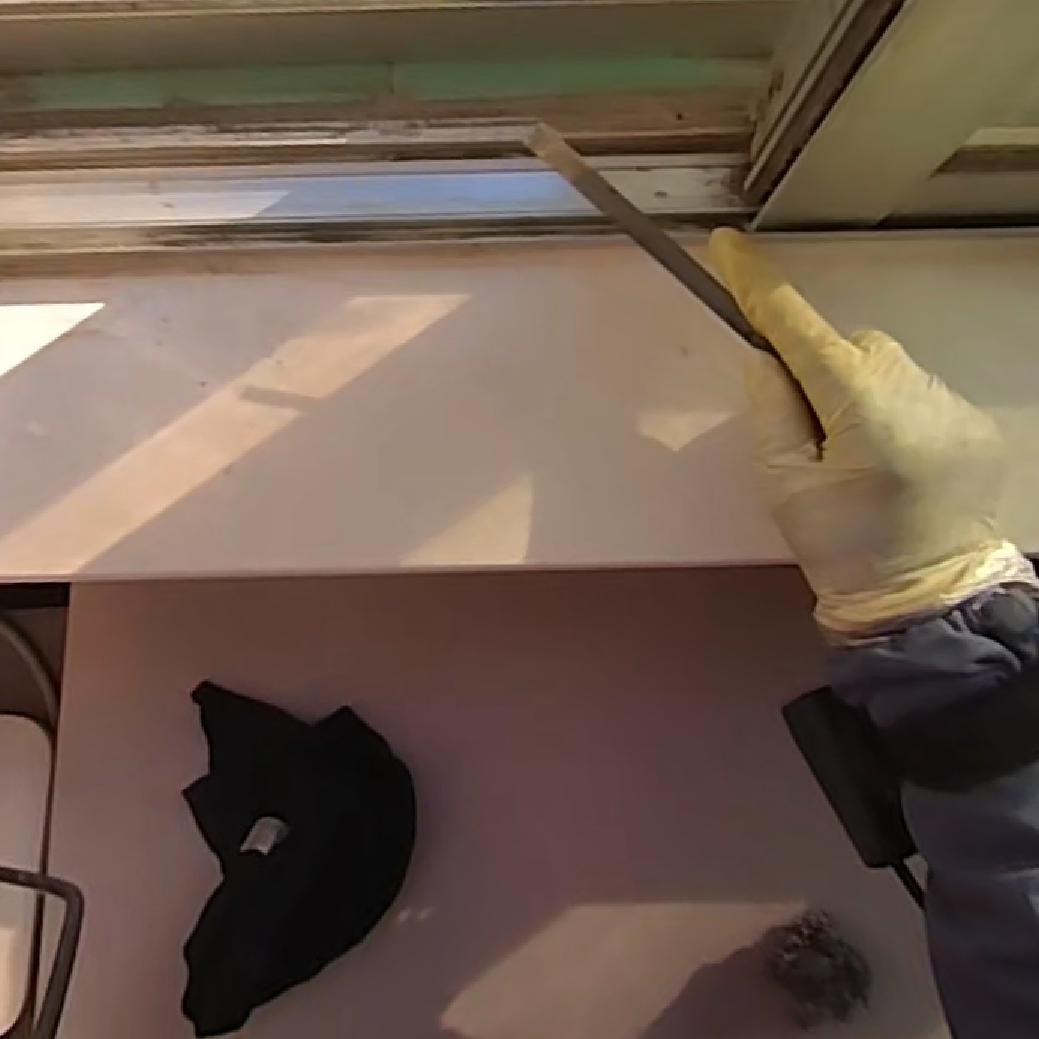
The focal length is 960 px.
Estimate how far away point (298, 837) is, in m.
0.47
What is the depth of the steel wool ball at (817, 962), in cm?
48.5
